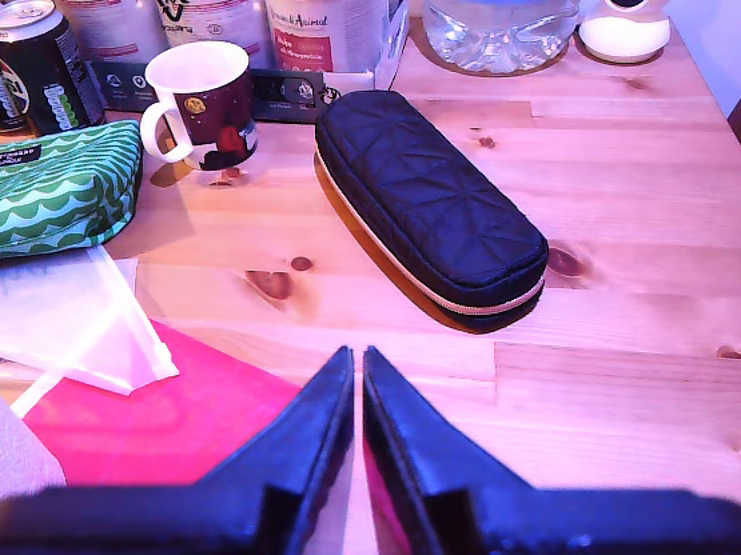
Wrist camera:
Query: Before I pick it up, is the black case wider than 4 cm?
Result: Yes.
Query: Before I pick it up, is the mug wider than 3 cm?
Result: Yes.
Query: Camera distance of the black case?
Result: I'd say 37.8 cm.
